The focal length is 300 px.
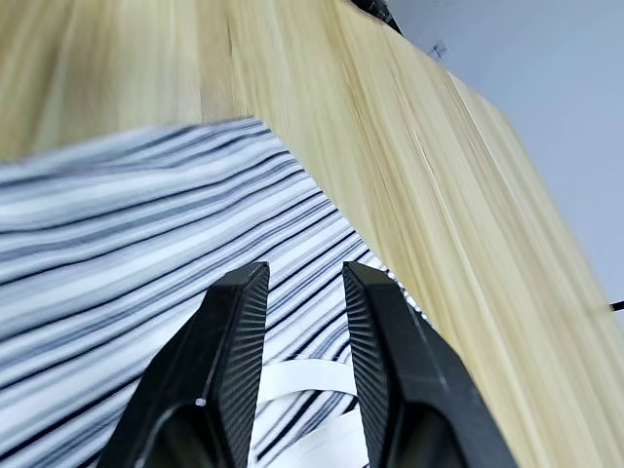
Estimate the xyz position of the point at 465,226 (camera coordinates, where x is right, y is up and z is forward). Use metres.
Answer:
(0.204, 0.033, 0.389)

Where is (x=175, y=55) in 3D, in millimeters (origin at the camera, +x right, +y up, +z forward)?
(-102, 150, 225)

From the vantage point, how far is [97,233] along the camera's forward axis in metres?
0.139

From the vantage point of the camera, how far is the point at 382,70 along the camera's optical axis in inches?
18.20

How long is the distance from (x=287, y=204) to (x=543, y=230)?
60.8 centimetres

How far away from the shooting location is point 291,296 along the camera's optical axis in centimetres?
18.6

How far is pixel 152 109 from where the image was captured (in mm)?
190

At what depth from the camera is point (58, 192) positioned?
13.8cm

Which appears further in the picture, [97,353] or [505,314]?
[505,314]

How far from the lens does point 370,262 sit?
246 mm

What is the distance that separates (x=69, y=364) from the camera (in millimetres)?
115

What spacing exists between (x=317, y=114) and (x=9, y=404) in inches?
11.97

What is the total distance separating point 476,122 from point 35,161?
75.5 centimetres

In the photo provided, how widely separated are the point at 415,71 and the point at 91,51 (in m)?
0.552

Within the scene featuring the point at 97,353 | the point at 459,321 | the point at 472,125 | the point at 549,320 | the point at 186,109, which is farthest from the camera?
the point at 472,125

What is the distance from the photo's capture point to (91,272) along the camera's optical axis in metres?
0.132

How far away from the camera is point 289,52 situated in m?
0.327

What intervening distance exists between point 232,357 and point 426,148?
444mm

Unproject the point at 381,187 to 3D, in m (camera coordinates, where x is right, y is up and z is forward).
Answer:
(0.076, 0.068, 0.313)

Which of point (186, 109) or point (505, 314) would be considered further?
point (505, 314)

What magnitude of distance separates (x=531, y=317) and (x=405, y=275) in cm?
24.1

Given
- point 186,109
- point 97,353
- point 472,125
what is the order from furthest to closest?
point 472,125 > point 186,109 > point 97,353

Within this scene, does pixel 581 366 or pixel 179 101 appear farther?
pixel 581 366
